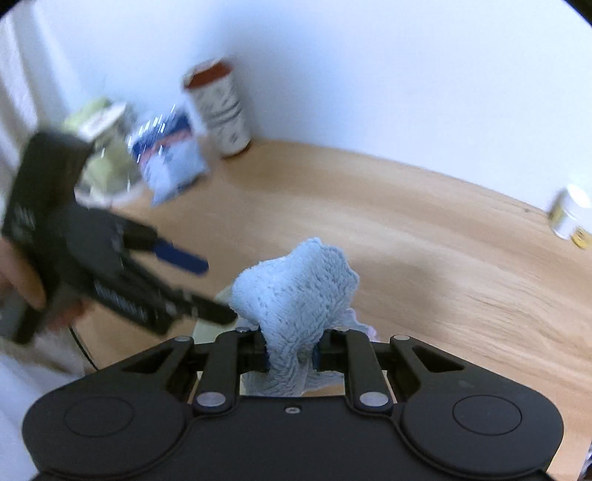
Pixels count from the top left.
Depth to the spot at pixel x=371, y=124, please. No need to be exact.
0.35 m.
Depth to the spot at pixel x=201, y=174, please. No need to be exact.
0.46 m.
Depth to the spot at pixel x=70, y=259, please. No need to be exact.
0.12 m.
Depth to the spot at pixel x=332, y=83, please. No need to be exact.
0.33 m.
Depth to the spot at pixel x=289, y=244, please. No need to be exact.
0.34 m.
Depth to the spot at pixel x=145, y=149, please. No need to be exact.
0.41 m.
